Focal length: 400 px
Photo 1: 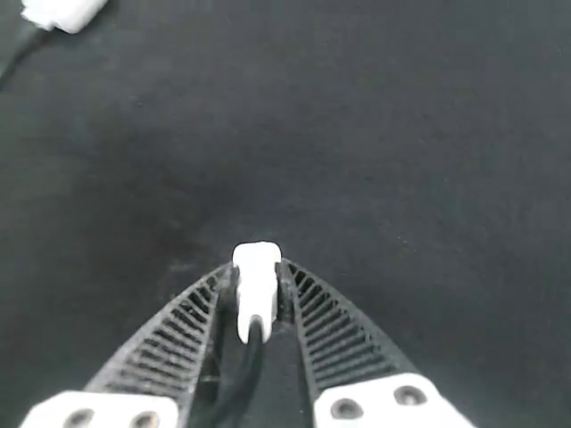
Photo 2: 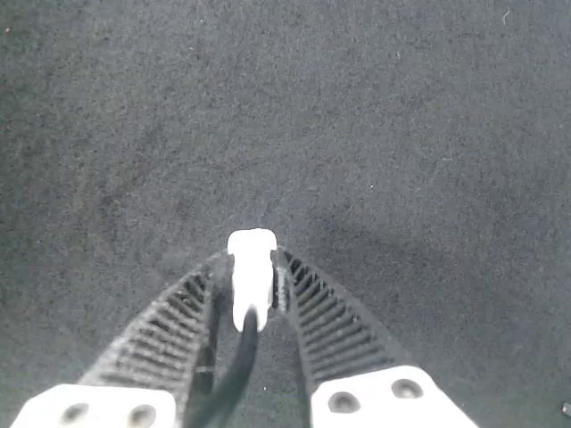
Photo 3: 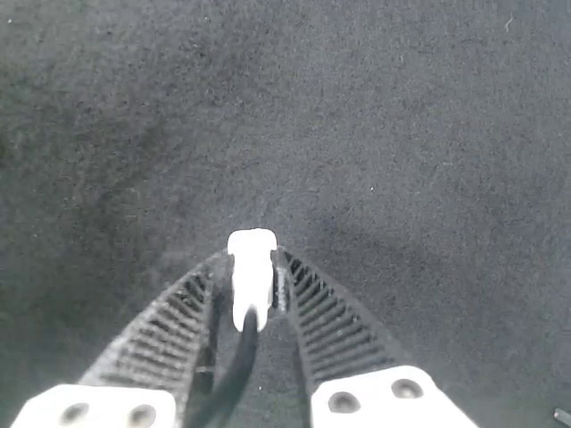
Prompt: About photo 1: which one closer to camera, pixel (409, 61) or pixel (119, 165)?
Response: pixel (119, 165)

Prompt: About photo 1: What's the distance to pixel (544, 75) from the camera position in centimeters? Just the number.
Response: 26.4

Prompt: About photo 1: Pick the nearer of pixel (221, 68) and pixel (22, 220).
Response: pixel (22, 220)

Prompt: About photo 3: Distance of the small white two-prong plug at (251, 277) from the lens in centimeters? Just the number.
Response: 11.8

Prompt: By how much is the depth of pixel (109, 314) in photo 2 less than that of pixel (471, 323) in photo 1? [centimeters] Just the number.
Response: 3.6

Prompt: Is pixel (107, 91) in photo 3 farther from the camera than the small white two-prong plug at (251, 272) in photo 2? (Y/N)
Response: Y

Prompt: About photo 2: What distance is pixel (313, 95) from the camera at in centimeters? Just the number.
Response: 18.7

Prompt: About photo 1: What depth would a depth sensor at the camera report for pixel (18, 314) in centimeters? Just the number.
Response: 18.7

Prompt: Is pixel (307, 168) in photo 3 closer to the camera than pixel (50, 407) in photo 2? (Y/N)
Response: N

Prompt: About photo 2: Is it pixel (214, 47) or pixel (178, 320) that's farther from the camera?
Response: pixel (214, 47)

